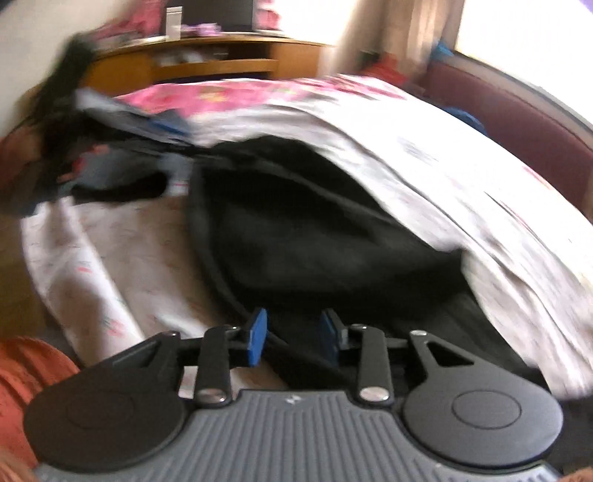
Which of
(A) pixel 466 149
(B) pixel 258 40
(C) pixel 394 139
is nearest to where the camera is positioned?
(C) pixel 394 139

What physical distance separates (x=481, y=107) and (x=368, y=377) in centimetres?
222.2

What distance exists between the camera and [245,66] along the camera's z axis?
1.163 m

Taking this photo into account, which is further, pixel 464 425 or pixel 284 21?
pixel 284 21

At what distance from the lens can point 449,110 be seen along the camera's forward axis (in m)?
1.529

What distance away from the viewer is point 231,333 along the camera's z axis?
9.4 cm

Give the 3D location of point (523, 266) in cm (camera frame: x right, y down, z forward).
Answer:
(40.3, 2.7, 35.4)

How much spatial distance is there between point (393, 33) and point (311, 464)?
257.2 centimetres

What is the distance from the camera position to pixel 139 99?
2.033ft

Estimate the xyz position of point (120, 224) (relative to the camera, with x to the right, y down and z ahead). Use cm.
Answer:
(-20.1, -3.0, 28.0)

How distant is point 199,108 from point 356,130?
0.398 metres

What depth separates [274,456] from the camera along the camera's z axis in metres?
0.039

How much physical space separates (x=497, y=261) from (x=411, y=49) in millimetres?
2141

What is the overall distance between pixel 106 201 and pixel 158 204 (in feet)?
0.273

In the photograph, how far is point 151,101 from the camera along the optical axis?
625mm

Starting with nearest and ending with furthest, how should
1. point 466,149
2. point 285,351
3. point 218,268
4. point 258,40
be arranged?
1. point 285,351
2. point 218,268
3. point 466,149
4. point 258,40

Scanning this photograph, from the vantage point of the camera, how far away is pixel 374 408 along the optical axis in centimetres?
5.3

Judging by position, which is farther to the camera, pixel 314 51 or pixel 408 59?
pixel 408 59

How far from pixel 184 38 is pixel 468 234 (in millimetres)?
1483

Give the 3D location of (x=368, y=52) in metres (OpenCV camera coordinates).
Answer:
(0.679, -1.736, 1.909)

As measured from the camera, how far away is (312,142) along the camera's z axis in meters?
0.485

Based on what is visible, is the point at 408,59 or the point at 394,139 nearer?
the point at 394,139

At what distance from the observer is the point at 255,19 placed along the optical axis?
4.110 feet
